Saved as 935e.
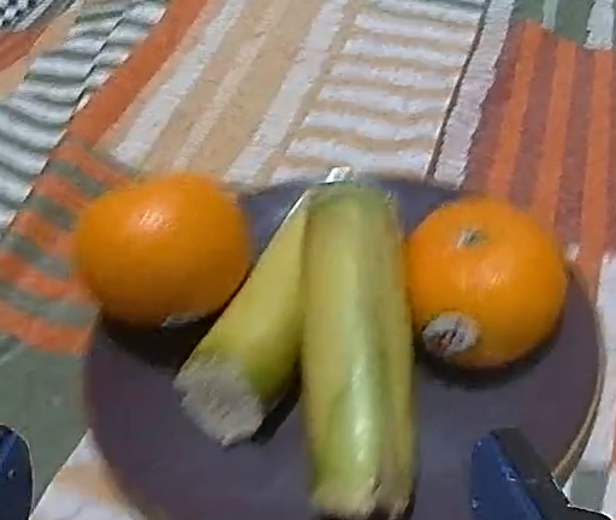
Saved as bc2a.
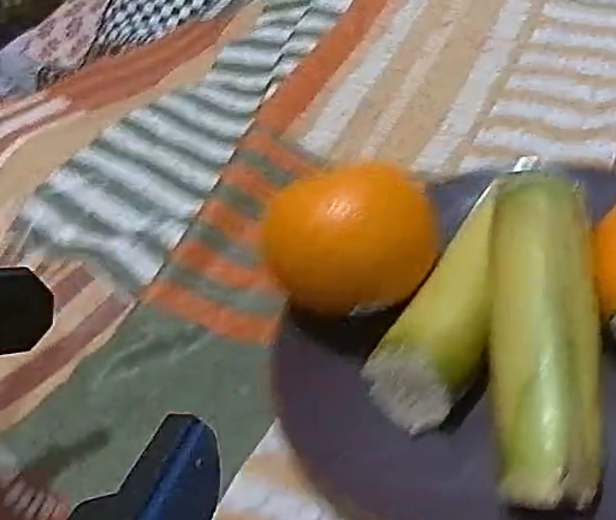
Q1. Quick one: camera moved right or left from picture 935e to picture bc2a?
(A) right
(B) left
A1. B

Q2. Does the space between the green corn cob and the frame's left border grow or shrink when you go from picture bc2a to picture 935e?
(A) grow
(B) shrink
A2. B

